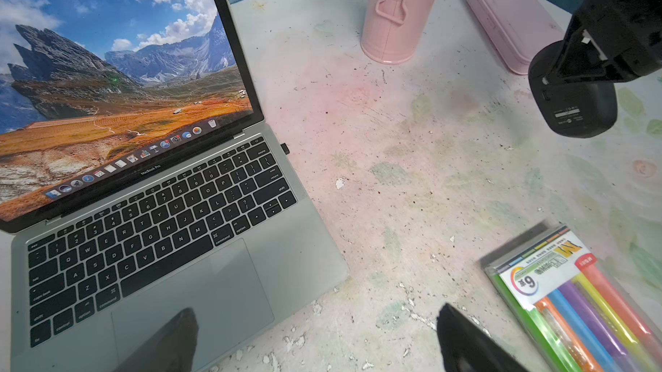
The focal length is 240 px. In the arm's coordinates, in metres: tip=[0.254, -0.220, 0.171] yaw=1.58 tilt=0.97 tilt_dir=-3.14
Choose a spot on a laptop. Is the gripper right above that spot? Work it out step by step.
Laptop: at (297, 260)
Where the gripper would land: (313, 314)
Gap right in the image ≈ -0.018 m
Gap up in the image ≈ 0.045 m
Image right, in the arm's axes = (cos(yaw), sin(yaw)) = (cos(1.58), sin(1.58)) = (-0.009, 1.000)
Image up, in the arm's axes = (-sin(yaw), cos(yaw)) = (-1.000, -0.009)
Move = gap right * image right + gap up * image up = -0.018 * (-0.009, 1.000) + 0.045 * (-1.000, -0.009) = (-0.045, -0.018) m
Goal = tip + move = (0.254, -0.220) + (-0.045, -0.018) = (0.209, -0.238) m
Length of the move = sqrt((-0.045)^2 + (-0.018)^2) = 0.048 m
Lined up (within 0.02 m)? 0.048 >= 0.02, so no
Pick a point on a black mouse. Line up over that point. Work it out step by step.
Black mouse: at (578, 109)
Where the gripper would land: (313, 314)
Gap right in the image ≈ 0.235 m
Gap up in the image ≈ 0.151 m
Image right, in the arm's axes = (cos(yaw), sin(yaw)) = (cos(1.58), sin(1.58)) = (-0.009, 1.000)
Image up, in the arm's axes = (-sin(yaw), cos(yaw)) = (-1.000, -0.009)
Move = gap right * image right + gap up * image up = 0.235 * (-0.009, 1.000) + 0.151 * (-1.000, -0.009) = (-0.153, 0.234) m
Goal = tip + move = (0.254, -0.220) + (-0.153, 0.234) = (0.101, 0.014) m
Length of the move = sqrt((-0.153)^2 + 0.234^2) = 0.280 m
Lined up before the move (within 0.02 m)? 0.280 >= 0.02, so no
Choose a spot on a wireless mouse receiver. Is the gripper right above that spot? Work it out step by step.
Wireless mouse receiver: at (283, 148)
Where the gripper would land: (313, 314)
Gap right in the image ≈ -0.040 m
Gap up in the image ≈ 0.175 m
Image right, in the arm's axes = (cos(yaw), sin(yaw)) = (cos(1.58), sin(1.58)) = (-0.009, 1.000)
Image up, in the arm's axes = (-sin(yaw), cos(yaw)) = (-1.000, -0.009)
Move = gap right * image right + gap up * image up = -0.040 * (-0.009, 1.000) + 0.175 * (-1.000, -0.009) = (-0.175, -0.042) m
Goal = tip + move = (0.254, -0.220) + (-0.175, -0.042) = (0.079, -0.262) m
Length of the move = sqrt((-0.175)^2 + (-0.042)^2) = 0.180 m
Lined up (within 0.02 m)? 0.180 >= 0.02, so no
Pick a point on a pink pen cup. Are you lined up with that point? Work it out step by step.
Pink pen cup: at (401, 16)
Where the gripper would land: (313, 314)
Gap right in the image ≈ 0.112 m
Gap up in the image ≈ 0.320 m
Image right, in the arm's axes = (cos(yaw), sin(yaw)) = (cos(1.58), sin(1.58)) = (-0.009, 1.000)
Image up, in the arm's axes = (-sin(yaw), cos(yaw)) = (-1.000, -0.009)
Move = gap right * image right + gap up * image up = 0.112 * (-0.009, 1.000) + 0.320 * (-1.000, -0.009) = (-0.321, 0.109) m
Goal = tip + move = (0.254, -0.220) + (-0.321, 0.109) = (-0.067, -0.111) m
Length of the move = sqrt((-0.321)^2 + 0.109^2) = 0.339 m
Lined up (within 0.02 m)? 0.339 >= 0.02, so no
